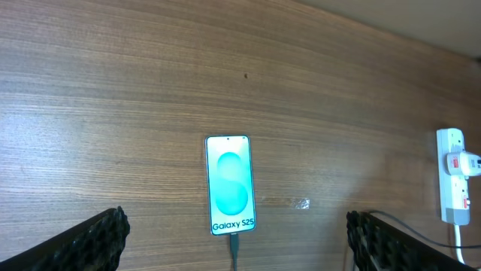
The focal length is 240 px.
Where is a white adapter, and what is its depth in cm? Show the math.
Pixel: (455, 159)
Edges: (458, 128), (462, 225)
Span in the image = √((462 − 458)² + (225 − 128)²) = 97 px
Actual span ≈ 20.6 cm
Distance = focal length × actual span / span in the image = 240 × 20.6 / 97 = 51.0 cm
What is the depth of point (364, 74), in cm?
50.4
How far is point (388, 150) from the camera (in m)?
0.496
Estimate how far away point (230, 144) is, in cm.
37.6
